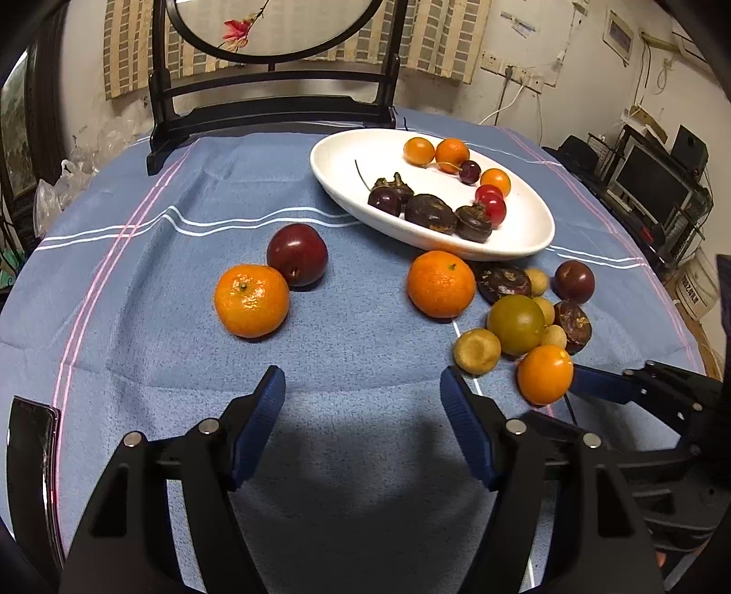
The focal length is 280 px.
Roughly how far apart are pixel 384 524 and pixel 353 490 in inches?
0.89

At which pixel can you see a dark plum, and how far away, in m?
[297,255], 0.159 m

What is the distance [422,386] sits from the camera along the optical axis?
0.475ft

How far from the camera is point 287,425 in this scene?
0.123 metres

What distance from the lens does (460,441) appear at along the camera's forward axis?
88 mm

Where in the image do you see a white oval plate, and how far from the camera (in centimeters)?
(347, 151), 28.7 centimeters

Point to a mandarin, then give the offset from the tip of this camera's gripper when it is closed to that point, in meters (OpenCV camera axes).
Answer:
(251, 300), offset (-0.056, -0.035, 0.005)

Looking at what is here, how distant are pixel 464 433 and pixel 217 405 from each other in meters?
0.114

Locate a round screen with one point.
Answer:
(274, 96)

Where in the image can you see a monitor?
(649,183)

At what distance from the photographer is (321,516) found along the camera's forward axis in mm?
96

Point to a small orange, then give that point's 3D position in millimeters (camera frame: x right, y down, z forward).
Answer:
[545,375], at (99, 40, 125)

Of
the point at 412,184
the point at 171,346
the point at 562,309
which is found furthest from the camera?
the point at 412,184

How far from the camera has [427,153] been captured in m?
0.299

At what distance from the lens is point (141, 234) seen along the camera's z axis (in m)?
0.186

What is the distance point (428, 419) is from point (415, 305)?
75 millimetres

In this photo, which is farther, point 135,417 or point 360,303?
point 360,303

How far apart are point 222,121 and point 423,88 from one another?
901 millimetres

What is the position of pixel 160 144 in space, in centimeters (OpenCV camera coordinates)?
(-28.7, -22.2, 27.7)

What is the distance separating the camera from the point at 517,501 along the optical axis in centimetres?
4.4

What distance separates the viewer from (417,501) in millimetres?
105

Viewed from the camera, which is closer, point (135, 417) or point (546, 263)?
point (135, 417)

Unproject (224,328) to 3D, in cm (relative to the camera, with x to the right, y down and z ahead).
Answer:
(-8.2, 1.7, 15.2)
